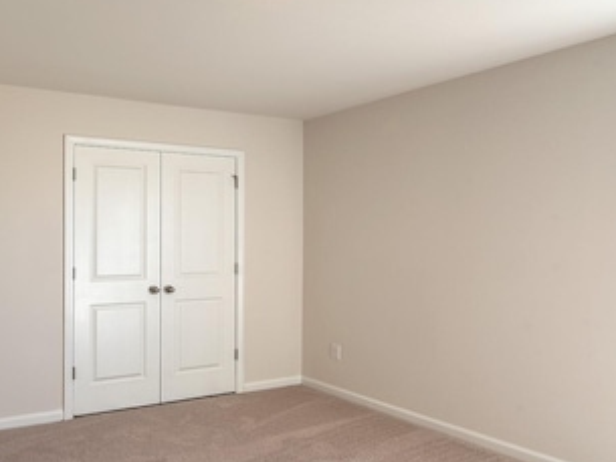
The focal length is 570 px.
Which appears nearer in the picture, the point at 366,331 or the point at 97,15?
the point at 97,15

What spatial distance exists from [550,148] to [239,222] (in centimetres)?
230

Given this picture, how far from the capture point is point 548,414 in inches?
144

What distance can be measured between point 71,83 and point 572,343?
134 inches

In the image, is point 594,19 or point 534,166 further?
point 534,166

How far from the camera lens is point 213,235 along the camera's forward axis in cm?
472

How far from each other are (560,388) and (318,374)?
6.59 feet

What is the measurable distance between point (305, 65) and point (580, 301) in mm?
2014

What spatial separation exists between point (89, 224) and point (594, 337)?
10.4ft

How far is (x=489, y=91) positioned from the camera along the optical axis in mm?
3936

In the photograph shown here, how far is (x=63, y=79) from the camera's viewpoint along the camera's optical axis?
140 inches

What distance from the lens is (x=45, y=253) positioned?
12.3 feet

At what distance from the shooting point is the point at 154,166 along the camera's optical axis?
435cm

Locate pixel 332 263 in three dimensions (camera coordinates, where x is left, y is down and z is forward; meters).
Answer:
(-0.16, 0.27, 4.99)

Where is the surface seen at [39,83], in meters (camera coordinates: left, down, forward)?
(1.81, -1.01, 3.60)

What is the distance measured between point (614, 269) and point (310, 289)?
7.81ft

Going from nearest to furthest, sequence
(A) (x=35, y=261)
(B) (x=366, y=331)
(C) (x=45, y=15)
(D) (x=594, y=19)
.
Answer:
(C) (x=45, y=15), (D) (x=594, y=19), (A) (x=35, y=261), (B) (x=366, y=331)

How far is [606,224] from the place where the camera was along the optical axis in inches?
135

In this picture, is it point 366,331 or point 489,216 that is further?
point 366,331

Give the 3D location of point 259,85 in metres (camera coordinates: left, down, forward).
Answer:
(0.36, -1.01, 4.02)

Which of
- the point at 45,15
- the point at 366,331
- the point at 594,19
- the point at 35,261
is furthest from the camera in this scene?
the point at 366,331

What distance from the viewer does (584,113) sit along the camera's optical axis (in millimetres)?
3510

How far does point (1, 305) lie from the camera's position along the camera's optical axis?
355cm
